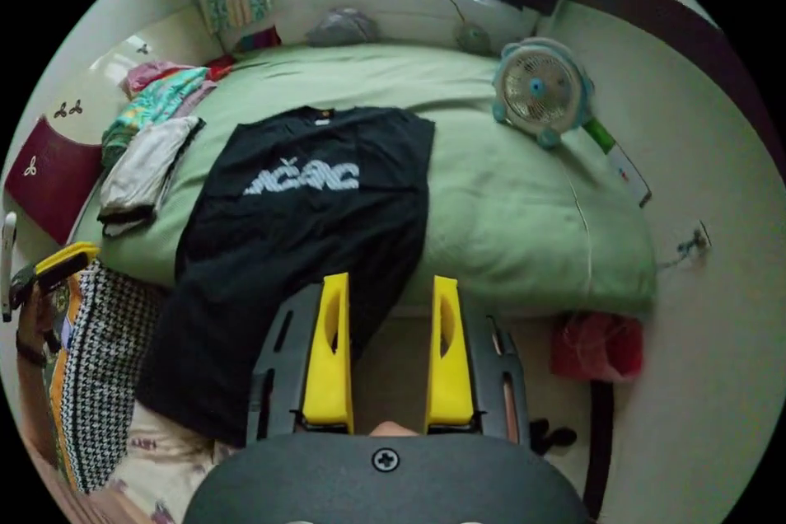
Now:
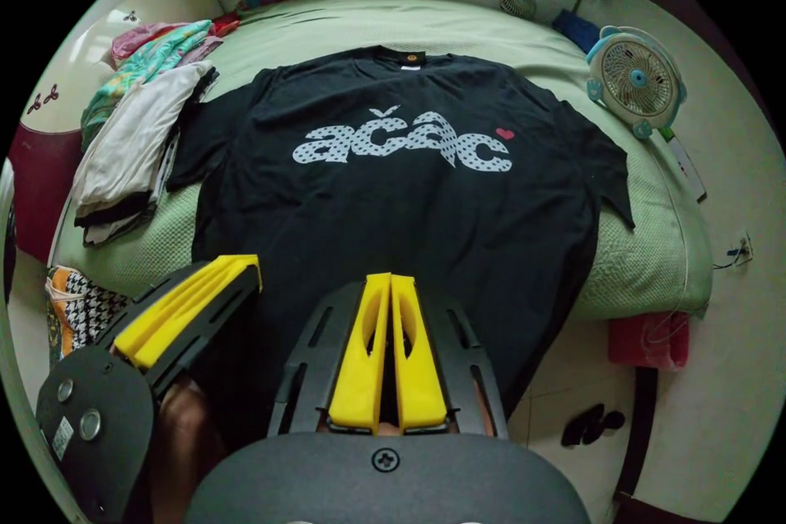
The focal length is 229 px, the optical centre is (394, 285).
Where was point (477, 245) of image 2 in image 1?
[317, 239]
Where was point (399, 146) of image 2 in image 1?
[292, 183]
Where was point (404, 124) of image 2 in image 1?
[300, 168]
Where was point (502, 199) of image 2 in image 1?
[344, 210]
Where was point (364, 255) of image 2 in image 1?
[255, 246]
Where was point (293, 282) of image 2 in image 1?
[220, 260]
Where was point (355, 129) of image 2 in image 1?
[272, 173]
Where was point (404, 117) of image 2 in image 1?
[302, 163]
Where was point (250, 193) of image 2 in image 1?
[210, 212]
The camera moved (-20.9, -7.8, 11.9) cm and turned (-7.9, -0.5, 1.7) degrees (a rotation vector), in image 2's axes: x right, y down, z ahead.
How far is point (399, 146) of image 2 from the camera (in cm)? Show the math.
In image 1: (292, 183)
Lens distortion: too large to triangulate
Depth ≈ 24.9 cm
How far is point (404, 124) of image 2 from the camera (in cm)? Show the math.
In image 1: (300, 168)
Lens distortion: too large to triangulate
Depth ≈ 25.6 cm
